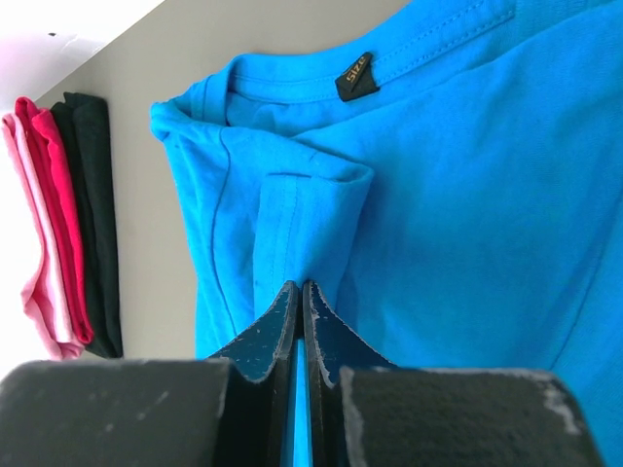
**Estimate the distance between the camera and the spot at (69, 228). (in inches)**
12.9 inches

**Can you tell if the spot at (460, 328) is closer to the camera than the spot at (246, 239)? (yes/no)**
yes

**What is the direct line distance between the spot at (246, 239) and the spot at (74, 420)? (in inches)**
6.3 inches

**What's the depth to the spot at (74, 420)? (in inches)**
1.2 inches

